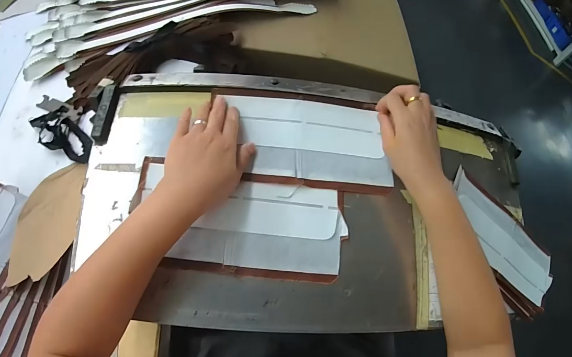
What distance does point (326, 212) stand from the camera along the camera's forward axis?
1.170ft

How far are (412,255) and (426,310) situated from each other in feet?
0.227

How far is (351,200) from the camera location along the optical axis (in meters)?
0.369

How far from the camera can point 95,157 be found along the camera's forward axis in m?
0.342

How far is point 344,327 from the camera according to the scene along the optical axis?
0.316 metres

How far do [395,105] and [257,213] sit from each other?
0.669 feet

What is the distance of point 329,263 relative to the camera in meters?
0.337

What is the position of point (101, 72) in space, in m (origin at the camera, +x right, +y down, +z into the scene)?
(-0.320, -0.207, 0.492)

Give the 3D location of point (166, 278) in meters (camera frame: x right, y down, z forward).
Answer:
(-0.123, 0.102, 0.305)

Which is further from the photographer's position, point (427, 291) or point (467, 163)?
point (467, 163)

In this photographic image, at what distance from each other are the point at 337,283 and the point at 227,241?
0.413ft

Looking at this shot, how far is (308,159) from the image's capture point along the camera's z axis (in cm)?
38.1

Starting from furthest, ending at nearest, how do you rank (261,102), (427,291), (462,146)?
1. (462,146)
2. (261,102)
3. (427,291)

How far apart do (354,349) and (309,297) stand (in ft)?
0.743

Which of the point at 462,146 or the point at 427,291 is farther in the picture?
the point at 462,146

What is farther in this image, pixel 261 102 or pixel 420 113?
pixel 261 102

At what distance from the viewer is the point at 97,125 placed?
34.5 cm

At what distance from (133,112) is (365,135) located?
0.975ft

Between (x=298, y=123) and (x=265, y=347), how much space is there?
1.060ft

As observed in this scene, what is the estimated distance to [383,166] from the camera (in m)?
0.397

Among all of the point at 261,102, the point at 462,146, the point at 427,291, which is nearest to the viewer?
the point at 427,291

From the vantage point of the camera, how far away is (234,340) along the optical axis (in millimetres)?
435

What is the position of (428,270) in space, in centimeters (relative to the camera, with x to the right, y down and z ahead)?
(17.8, 10.4, 35.6)
